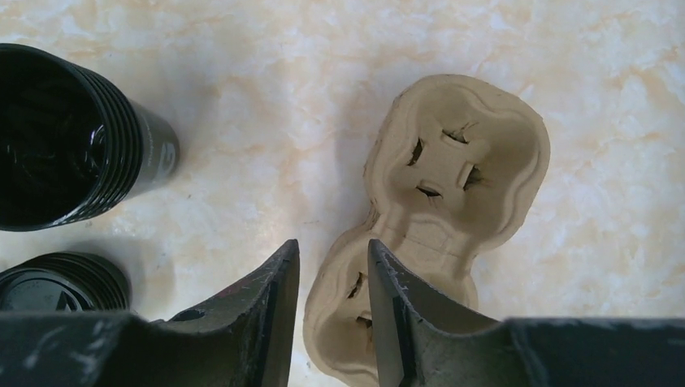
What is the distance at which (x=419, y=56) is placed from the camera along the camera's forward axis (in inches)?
11.75

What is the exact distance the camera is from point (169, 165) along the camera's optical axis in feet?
0.856

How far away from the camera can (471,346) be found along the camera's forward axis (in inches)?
1.67

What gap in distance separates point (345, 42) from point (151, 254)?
9.57 inches

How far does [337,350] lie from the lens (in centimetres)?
23.9

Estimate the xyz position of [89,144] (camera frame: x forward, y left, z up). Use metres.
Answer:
(0.245, 0.177, 0.034)

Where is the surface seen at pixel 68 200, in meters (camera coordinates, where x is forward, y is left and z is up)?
(0.213, 0.168, -0.004)

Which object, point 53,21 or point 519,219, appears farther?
point 53,21

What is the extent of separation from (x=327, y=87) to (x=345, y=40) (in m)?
0.042

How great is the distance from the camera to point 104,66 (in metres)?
0.284

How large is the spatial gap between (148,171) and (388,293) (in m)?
0.190

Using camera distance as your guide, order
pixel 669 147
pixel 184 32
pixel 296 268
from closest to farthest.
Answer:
pixel 296 268 < pixel 184 32 < pixel 669 147

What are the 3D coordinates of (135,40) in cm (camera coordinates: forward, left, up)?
(28.4, 16.9, 12.4)

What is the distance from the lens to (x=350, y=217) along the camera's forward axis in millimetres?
305

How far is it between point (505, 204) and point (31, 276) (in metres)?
0.330

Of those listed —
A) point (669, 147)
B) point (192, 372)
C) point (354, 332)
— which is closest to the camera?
point (192, 372)

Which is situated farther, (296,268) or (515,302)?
(515,302)

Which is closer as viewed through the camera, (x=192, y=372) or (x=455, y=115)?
(x=192, y=372)

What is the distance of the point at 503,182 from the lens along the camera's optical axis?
0.234 metres

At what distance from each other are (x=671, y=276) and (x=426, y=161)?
275 millimetres

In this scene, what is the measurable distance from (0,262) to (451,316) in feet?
1.243

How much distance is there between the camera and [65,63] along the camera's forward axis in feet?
0.544

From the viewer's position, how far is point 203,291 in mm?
302
